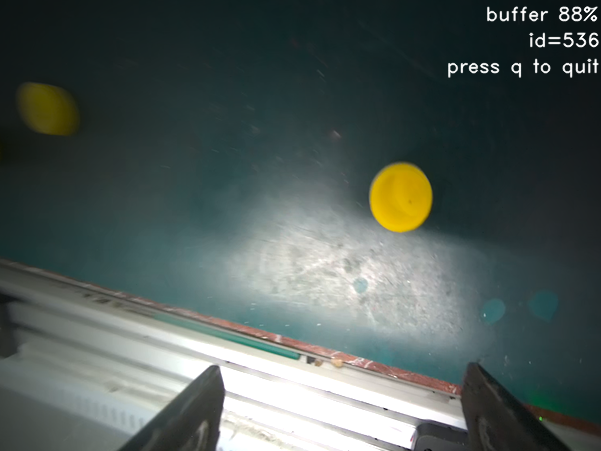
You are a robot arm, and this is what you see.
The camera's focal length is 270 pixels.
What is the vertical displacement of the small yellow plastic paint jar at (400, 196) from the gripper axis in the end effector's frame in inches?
In the gripper's frame, the small yellow plastic paint jar at (400, 196)'s up/down displacement from the approach line is 1.6 inches up.
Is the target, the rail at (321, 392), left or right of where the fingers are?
From the hand's current position, the rail at (321, 392) is to the left.
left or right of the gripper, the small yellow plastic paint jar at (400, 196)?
Relative to the end effector, the small yellow plastic paint jar at (400, 196) falls on the right.
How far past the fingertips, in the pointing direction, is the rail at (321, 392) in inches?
The rail at (321, 392) lies ahead of the gripper tips, along the gripper axis, by 3.0 inches.
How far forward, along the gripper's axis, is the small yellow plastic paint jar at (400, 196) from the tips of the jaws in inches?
Only counting the approach direction, the small yellow plastic paint jar at (400, 196) is forward of the fingertip plane by 2.5 inches.
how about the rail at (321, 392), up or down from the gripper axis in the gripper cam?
In the wrist camera image, pointing straight at the rail at (321, 392) requires the gripper to move down.
